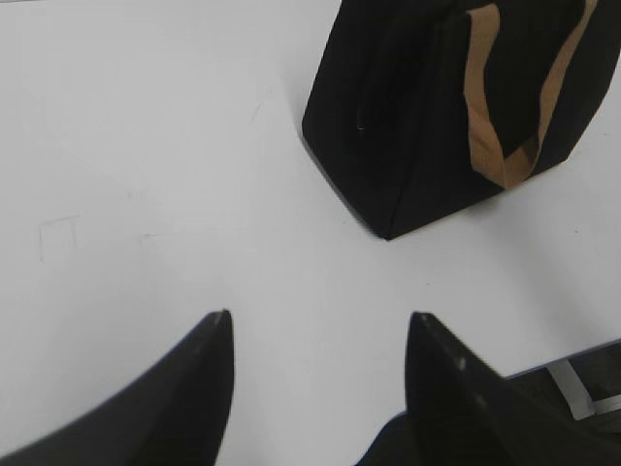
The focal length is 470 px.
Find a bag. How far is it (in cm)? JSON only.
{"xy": [408, 126], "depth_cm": 34.0}
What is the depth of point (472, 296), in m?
0.397
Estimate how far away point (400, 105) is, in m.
0.340
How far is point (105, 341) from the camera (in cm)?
35.2
